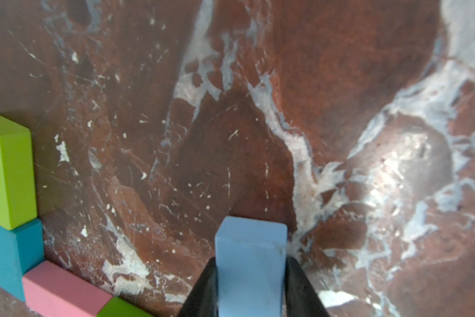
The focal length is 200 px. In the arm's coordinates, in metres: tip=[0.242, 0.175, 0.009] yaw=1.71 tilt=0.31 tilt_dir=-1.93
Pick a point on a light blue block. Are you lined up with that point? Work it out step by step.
Light blue block: at (250, 268)
Where the gripper would land: (252, 265)
Error right in the image ≈ 0.001 m
Error up in the image ≈ 0.010 m
Image right, in the arm's axes = (cos(yaw), sin(yaw)) = (cos(1.71), sin(1.71)) = (-0.139, 0.990)
Image up, in the arm's axes = (-sin(yaw), cos(yaw)) = (-0.990, -0.139)
Move = error right × image right + error up × image up = 0.001 × (-0.139, 0.990) + 0.010 × (-0.990, -0.139) = (-0.010, 0.000) m
New position = tip + move = (0.242, 0.175) + (-0.010, 0.000) = (0.232, 0.175) m
Length of the move = √((-0.010)² + 0.000²) = 0.010 m
Lined up (within 0.02 m)? 0.010 < 0.02, so yes
